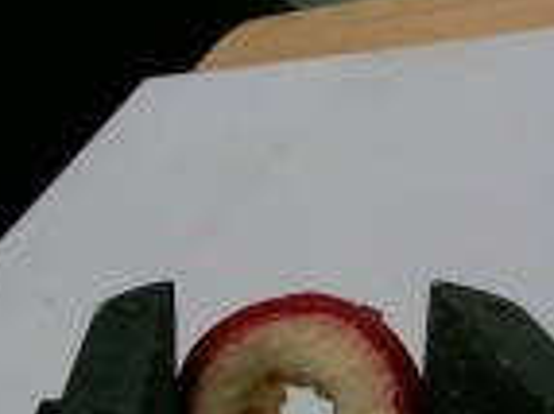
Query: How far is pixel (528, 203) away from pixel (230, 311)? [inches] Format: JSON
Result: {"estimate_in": 5.1}
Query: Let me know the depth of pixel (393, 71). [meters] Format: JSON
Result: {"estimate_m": 0.449}
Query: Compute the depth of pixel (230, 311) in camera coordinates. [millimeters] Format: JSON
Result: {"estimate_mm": 363}
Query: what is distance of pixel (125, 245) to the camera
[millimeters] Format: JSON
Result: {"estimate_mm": 453}
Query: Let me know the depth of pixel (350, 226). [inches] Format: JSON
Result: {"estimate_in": 14.5}
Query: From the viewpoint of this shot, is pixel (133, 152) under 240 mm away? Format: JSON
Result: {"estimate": false}
